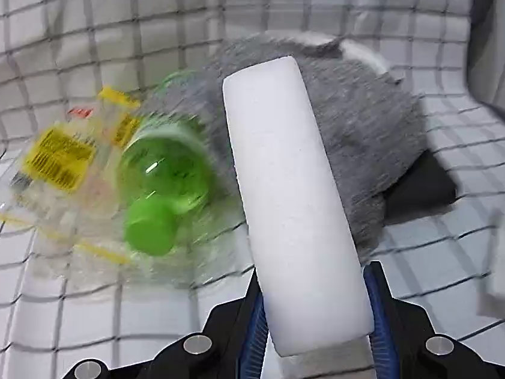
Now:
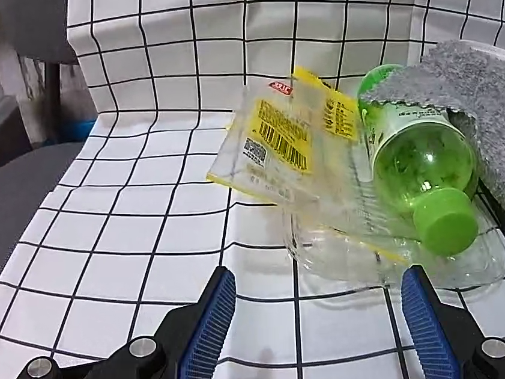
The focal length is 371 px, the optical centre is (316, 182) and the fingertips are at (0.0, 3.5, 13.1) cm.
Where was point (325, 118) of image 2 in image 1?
[119, 131]
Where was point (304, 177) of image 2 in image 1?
[68, 195]
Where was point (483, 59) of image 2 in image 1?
[252, 54]
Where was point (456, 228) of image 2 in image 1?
[143, 234]
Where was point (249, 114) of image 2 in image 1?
[35, 145]
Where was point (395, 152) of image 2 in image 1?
[127, 165]
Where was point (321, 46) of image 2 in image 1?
[122, 64]
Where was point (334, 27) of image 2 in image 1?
[129, 45]
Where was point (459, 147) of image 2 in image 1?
[190, 153]
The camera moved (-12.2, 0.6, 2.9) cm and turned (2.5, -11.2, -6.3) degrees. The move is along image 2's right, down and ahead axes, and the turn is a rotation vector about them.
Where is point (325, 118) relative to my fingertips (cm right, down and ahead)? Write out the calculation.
In image 1: (119, 131)
Lens distortion: too large to triangulate
Depth by eye ~ 30.9 cm
Right of the camera = (x - centre x) * depth / focal length = (325 - 316) * 30.9 / 371 = 0.7 cm
Down from the camera = (y - centre y) * depth / focal length = (118 - 182) * 30.9 / 371 = -5.3 cm
From the fingertips = (right, down, depth) - fingertips = (0.7, -5.3, 30.9) - (0.0, 3.5, 13.1) = (0.7, -8.8, 17.8) cm
Between the fingers? no
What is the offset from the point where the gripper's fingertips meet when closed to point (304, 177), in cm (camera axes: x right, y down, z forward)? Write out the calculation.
In image 1: (68, 195)
Lens distortion: too large to triangulate
Depth by eye ~ 21.7 cm
Right of the camera = (x - centre x) * depth / focal length = (304 - 316) * 21.7 / 371 = -0.7 cm
Down from the camera = (y - centre y) * depth / focal length = (177 - 182) * 21.7 / 371 = -0.3 cm
From the fingertips = (right, down, depth) - fingertips = (-0.7, -0.3, 21.7) - (0.0, 3.5, 13.1) = (-0.7, -3.8, 8.6) cm
Between the fingers? no
